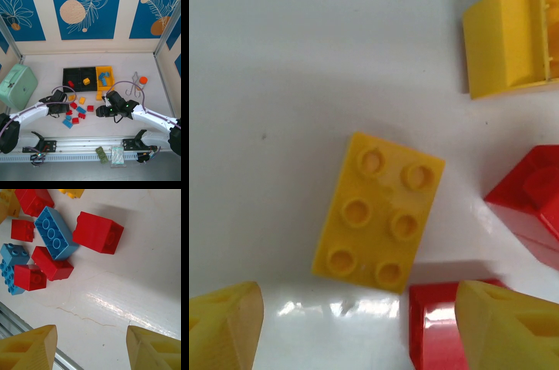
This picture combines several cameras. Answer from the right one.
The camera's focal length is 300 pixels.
**Question:** From the camera's point of view, is point x=539, y=271 or the yellow brick at pixel x=378, y=212 farther away? Tell me briefly.
**Answer:** Point x=539, y=271, it's more distant.

**Question:** Could you estimate how far point x=267, y=208 is from the camera? Tell me briefly.
**Answer:** 111 mm.

**Question:** From where this photo was taken, how far away is point x=494, y=116? Tell me briefly.
**Answer:** It's roughly 123 mm from the lens.

**Question:** Give the 3D distance separating point x=494, y=116 and the yellow brick at pixel x=378, y=212. Tell me briefly.
**Answer:** roughly 64 mm

**Question:** Find the distance between point x=238, y=125 and the camera. Tell me briefly.
**Answer:** 106 mm or so.

**Question:** Find the depth of point x=522, y=359. Tell me briefly.
**Answer:** It's about 61 mm away.

